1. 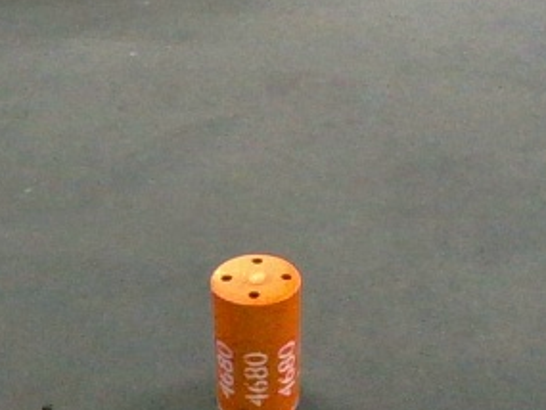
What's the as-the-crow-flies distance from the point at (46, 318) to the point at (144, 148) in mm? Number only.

280

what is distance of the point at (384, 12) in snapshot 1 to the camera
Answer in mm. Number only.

1200

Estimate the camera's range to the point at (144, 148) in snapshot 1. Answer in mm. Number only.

720

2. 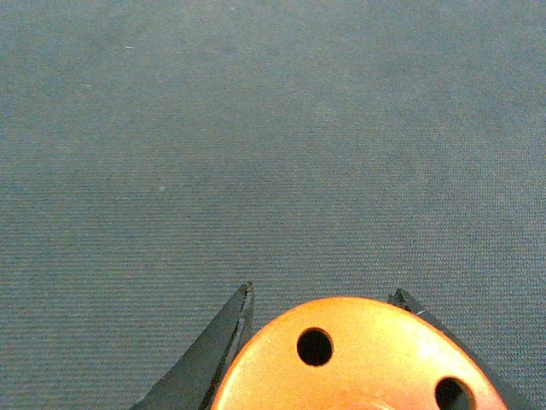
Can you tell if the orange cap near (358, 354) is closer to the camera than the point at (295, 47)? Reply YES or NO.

YES

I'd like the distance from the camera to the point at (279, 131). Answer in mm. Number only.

230

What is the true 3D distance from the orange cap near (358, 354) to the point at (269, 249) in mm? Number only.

124

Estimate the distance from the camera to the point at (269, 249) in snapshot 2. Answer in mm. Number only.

185

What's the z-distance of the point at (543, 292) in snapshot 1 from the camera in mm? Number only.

502

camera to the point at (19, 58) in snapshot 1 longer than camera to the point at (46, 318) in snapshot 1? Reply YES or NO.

YES

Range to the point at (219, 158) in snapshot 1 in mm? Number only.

703

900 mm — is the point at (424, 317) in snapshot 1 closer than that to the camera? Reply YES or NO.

YES

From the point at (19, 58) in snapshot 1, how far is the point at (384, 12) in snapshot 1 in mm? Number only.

554

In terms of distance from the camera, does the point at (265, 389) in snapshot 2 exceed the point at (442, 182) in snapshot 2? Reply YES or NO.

NO

